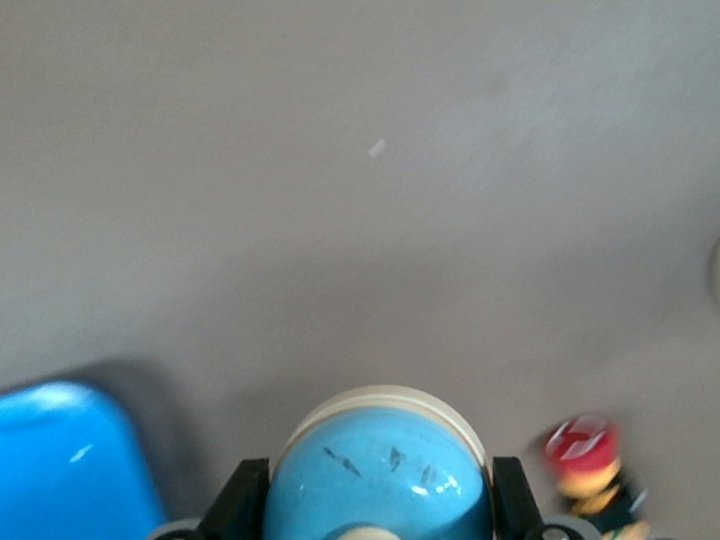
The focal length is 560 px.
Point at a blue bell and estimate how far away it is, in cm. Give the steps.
Pixel: (378, 508)
Endpoints: (267, 504), (491, 504)
Apparent size = 491 − 267 = 224 px
Physical size ≈ 5.4 cm
Distance = focal length × physical size ÷ apparent size = 560 × 5.4 ÷ 224 = 13.5 cm
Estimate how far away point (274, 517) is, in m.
0.131
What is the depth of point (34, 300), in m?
0.301
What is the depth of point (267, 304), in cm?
30.3
